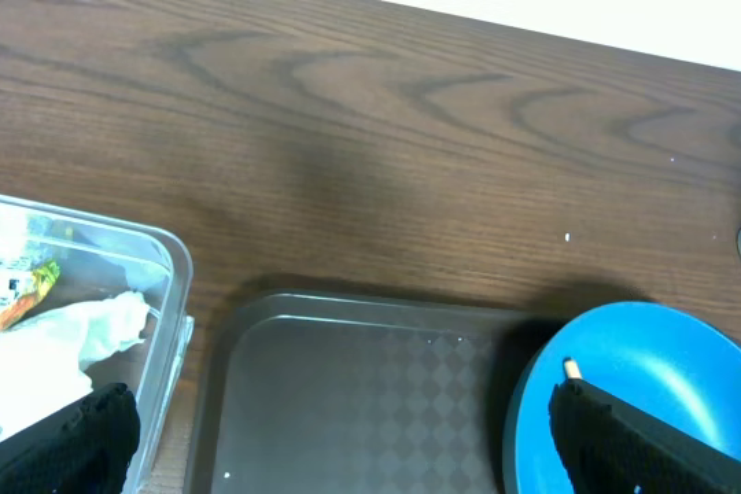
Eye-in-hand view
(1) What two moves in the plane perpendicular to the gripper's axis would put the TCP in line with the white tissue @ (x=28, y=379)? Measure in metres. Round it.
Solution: left 0.16; down 0.09
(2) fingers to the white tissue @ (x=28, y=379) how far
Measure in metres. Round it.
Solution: 0.21
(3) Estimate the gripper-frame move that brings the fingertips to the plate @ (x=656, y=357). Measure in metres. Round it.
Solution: right 0.22; down 0.13; forward 0.17
